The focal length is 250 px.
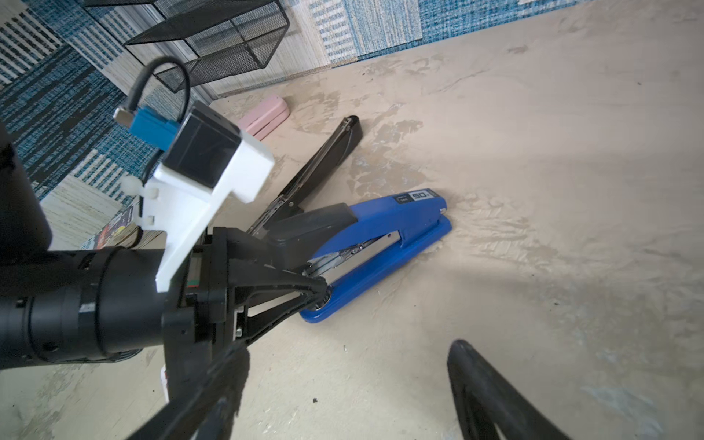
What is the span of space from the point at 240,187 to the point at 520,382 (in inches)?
8.09

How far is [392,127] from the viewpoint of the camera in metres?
0.335

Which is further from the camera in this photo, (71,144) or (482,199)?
(71,144)

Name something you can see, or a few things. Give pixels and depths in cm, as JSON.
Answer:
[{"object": "metal rail", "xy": [314, 163], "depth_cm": 32.0}, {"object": "stapler", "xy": [380, 228], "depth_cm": 19.2}]

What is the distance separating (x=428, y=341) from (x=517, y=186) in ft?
0.498

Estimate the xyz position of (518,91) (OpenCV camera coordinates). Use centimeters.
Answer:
(19.3, -13.3, 28.0)

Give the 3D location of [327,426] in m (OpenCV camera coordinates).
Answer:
(-0.016, 0.150, 0.189)

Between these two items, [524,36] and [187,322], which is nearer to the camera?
[187,322]

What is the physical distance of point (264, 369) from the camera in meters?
0.233

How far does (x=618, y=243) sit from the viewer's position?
0.573ft

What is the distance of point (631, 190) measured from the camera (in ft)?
0.617

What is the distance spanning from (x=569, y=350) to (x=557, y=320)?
17mm

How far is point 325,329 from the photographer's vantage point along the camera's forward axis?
0.229 meters

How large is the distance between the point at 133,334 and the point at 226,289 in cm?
5.8

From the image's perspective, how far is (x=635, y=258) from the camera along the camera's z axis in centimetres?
16.7

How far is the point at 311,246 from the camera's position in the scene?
175mm

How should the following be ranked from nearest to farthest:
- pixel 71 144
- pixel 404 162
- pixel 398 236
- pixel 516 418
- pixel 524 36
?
1. pixel 516 418
2. pixel 398 236
3. pixel 404 162
4. pixel 524 36
5. pixel 71 144

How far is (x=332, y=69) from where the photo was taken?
0.499 meters
